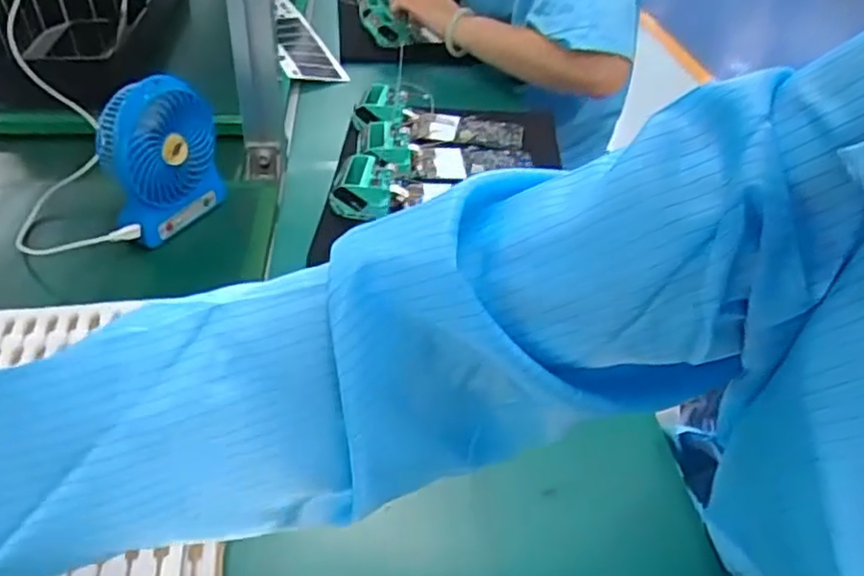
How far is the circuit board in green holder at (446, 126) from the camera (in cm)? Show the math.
Endpoints: (354, 107), (524, 132)
True span ≈ 20.3 cm
Apparent span = sqrt((524 - 354)^2 + (132 - 107)^2) = 172 px
Focal length ≈ 660 px
Depth = focal length * true span / apparent span = 660 * 20.3 / 172 = 77.9 cm
